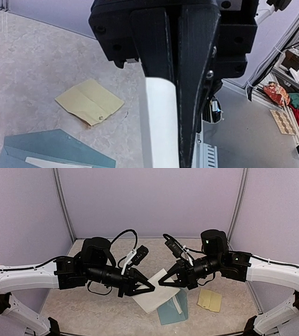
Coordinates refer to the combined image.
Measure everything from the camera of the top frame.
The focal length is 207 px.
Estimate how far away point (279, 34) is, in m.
0.593
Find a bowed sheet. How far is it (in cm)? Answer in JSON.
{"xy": [162, 162], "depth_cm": 7.2}
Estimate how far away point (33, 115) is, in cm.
36.0
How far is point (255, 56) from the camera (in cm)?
66.8
